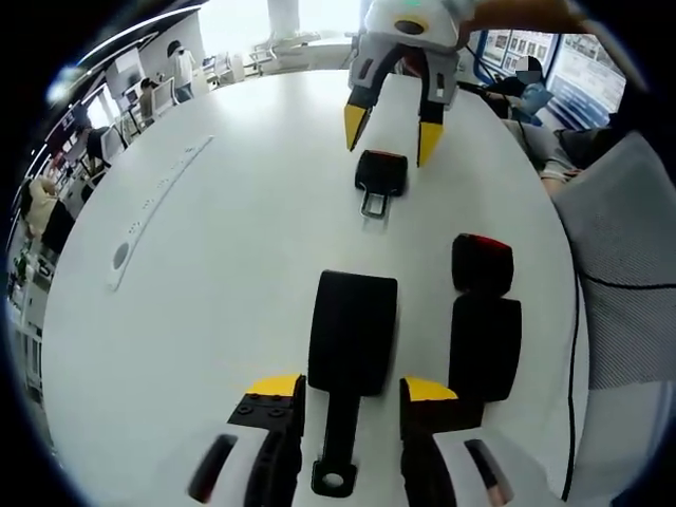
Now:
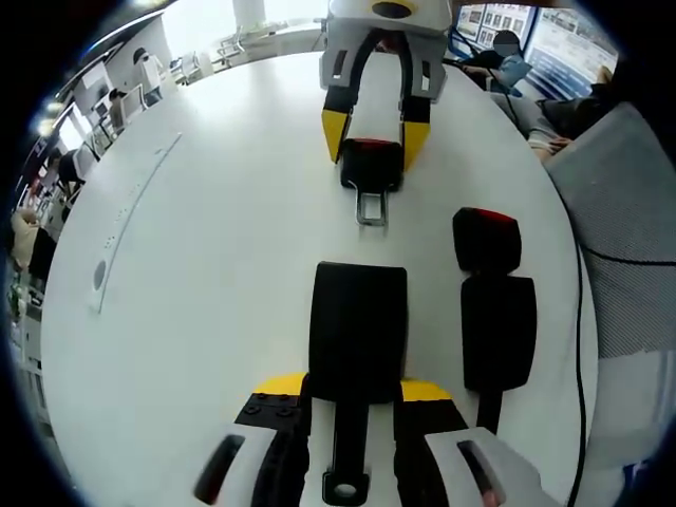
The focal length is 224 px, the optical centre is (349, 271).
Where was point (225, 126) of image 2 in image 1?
[253, 133]
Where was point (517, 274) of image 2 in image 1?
[506, 296]
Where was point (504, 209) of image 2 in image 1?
[502, 234]
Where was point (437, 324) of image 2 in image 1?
[428, 335]
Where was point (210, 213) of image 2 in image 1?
[235, 215]
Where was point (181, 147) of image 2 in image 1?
[210, 147]
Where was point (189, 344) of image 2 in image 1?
[204, 329]
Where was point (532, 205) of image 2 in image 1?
[534, 233]
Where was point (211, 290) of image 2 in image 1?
[231, 284]
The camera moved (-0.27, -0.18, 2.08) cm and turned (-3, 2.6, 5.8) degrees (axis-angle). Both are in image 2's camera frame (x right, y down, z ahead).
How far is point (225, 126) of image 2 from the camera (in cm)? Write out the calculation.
Same point in image 1: (253, 133)
Lens distortion: too large to triangulate
Estimated depth: about 22.7 cm
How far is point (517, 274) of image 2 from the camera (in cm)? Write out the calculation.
Same point in image 1: (506, 296)
Lens distortion: too large to triangulate
Estimated depth: about 15.1 cm
